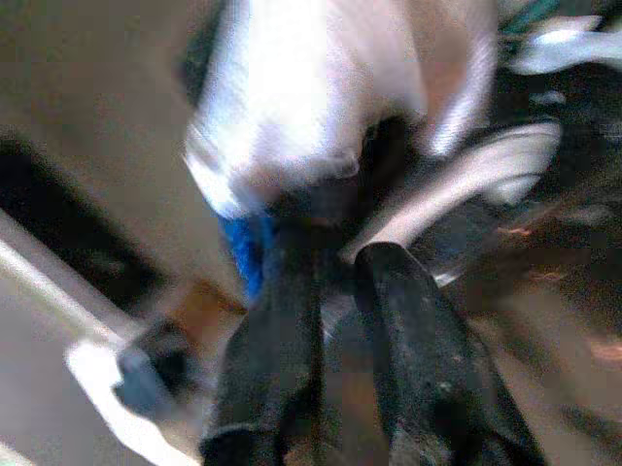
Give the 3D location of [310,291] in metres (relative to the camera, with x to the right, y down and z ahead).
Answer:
(0.000, 0.012, 0.074)

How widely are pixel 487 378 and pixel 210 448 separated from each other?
4.2 cm

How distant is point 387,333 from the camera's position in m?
0.07

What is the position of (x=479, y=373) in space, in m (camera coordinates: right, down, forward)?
(0.025, 0.022, 0.059)

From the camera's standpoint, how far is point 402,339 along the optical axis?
63 mm

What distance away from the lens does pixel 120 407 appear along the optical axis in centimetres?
18.1

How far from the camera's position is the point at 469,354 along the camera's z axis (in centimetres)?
6.1

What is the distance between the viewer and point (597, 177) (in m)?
0.33

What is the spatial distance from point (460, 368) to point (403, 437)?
1.3cm

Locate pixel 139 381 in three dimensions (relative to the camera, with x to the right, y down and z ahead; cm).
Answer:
(-7.8, 6.9, 17.8)

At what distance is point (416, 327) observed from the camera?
2.52 inches

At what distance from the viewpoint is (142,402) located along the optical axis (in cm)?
17.6

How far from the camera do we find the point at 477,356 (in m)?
0.06

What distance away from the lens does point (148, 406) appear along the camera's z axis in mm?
176

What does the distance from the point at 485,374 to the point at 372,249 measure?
0.04m
